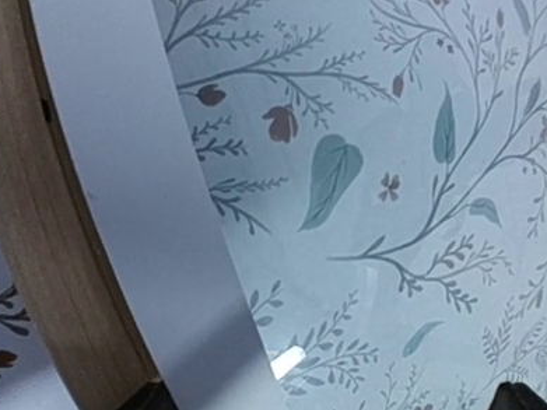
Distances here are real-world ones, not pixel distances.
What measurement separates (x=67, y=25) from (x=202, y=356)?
84 mm

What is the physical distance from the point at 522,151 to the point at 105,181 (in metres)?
0.20

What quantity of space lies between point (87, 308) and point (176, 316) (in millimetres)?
23

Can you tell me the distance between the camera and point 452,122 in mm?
183

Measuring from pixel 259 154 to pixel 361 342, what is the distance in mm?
77

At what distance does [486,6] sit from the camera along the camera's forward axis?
0.634 ft

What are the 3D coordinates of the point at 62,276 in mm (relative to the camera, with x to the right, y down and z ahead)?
(-44, 15, 93)

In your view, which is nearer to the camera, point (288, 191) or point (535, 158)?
point (288, 191)

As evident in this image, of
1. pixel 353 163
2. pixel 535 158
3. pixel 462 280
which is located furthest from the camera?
pixel 535 158

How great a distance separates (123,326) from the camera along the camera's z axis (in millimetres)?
101

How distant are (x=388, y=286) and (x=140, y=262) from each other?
0.10 meters

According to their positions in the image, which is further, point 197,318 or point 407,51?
point 407,51

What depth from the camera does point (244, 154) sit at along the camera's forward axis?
13.8 centimetres

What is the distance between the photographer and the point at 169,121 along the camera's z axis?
0.11 m

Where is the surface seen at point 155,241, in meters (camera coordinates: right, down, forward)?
(-0.027, 0.009, 0.108)

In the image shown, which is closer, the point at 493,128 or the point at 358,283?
the point at 358,283

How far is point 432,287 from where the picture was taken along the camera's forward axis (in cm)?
18.2

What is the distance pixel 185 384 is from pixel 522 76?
20.7 centimetres

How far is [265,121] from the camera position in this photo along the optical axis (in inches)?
5.54

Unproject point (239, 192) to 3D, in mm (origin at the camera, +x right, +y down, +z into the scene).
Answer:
(-10, -4, 138)

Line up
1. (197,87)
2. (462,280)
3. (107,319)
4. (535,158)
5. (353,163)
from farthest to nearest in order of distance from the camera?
1. (535,158)
2. (462,280)
3. (353,163)
4. (197,87)
5. (107,319)

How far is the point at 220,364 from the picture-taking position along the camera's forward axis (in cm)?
12.1

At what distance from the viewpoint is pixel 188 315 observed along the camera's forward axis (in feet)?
0.37
